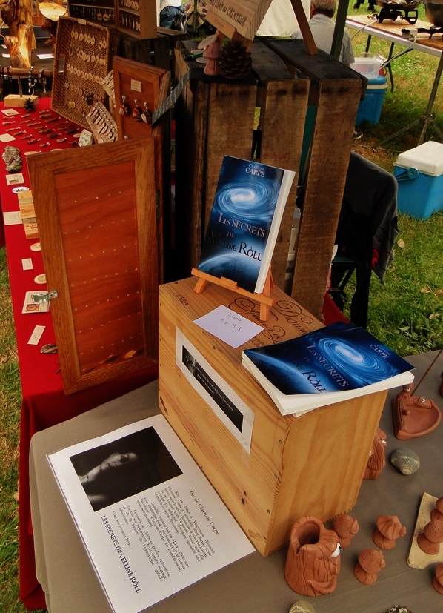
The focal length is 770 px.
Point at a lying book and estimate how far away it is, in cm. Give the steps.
Pixel: (326, 368)
Opposite edges: (252, 373), (407, 362)
Size in the image = sqrt((407 - 252)^2 + (373 - 362)^2) = 155 px
Real size: about 18.7 cm
Distance = focal length * real size / size in the image = 770 * 18.7 / 155 = 92.9 cm
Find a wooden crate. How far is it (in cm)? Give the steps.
Pixel: (279, 144)
Opposite edges: (257, 42), (310, 311)
Size in the image = sqrt((310 - 257)^2 + (311 - 42)^2) = 274 px
Real size: about 43.8 cm
Distance = focal length * real size / size in the image = 770 * 43.8 / 274 = 123.1 cm
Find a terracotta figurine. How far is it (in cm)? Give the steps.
Pixel: (312, 558)
Opposite edges: (310, 516), (313, 595)
Size in the image = sqrt((313 - 310)^2 + (595 - 516)^2) = 79 px
Real size: about 9.7 cm
Distance = focal length * real size / size in the image = 770 * 9.7 / 79 = 94.5 cm
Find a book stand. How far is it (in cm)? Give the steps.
Pixel: (235, 288)
Opposite edges: (191, 273), (274, 300)
Size in the image = sqrt((274 - 191)^2 + (300 - 273)^2) = 87 px
Real size: about 12.3 cm
Distance = focal length * real size / size in the image = 770 * 12.3 / 87 = 108.9 cm
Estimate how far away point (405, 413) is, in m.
1.204
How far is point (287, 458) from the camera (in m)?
0.916
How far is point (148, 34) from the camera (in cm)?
166.3
